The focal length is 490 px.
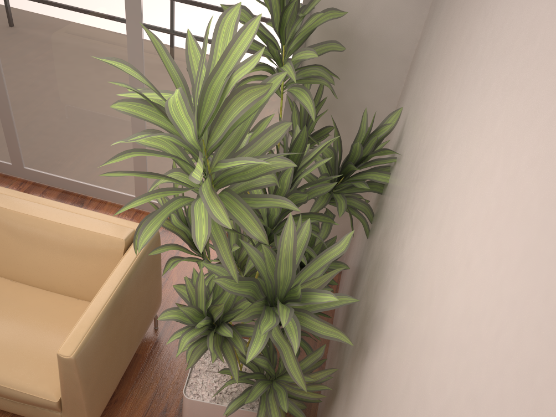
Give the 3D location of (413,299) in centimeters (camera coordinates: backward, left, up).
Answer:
(-121, -34, -23)

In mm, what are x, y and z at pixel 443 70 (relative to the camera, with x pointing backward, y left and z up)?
(-1710, -561, 463)

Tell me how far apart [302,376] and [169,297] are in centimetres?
177

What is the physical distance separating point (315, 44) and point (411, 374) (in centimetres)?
184

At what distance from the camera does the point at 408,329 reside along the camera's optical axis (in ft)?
3.86

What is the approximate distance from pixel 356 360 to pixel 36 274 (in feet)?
5.66

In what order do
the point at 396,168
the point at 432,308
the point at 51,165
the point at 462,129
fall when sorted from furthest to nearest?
the point at 51,165
the point at 396,168
the point at 462,129
the point at 432,308

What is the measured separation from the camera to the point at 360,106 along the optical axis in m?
3.00

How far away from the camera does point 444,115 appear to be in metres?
1.49

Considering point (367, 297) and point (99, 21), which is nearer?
point (367, 297)

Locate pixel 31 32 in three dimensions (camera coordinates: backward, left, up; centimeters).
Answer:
(-319, 155, 110)

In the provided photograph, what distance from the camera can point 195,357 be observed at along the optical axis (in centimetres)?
195

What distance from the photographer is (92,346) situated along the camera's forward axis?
2.01m

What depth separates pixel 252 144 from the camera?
1.60 m

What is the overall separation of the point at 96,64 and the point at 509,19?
2.74 metres

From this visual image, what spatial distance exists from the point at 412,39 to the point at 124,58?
174cm

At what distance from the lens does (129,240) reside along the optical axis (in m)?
2.42

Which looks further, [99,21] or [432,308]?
[99,21]

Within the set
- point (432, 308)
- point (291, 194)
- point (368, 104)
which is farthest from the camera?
point (368, 104)

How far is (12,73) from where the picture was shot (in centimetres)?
339

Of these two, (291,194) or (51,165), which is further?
(51,165)

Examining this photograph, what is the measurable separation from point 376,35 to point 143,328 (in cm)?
205

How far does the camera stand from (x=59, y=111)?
3.49m
